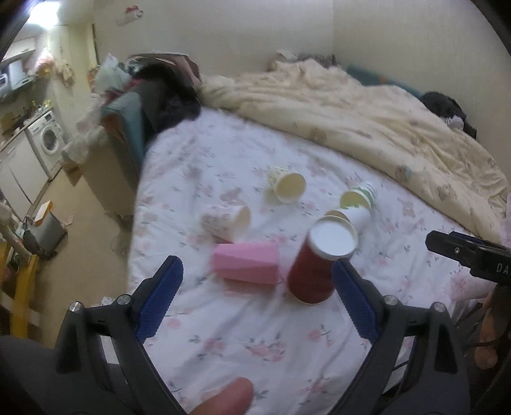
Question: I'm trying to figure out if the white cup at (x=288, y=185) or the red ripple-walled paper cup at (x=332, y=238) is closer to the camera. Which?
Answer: The red ripple-walled paper cup

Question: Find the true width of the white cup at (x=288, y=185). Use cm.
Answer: 6.3 cm

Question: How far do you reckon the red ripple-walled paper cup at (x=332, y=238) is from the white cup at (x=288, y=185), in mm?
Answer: 208 mm

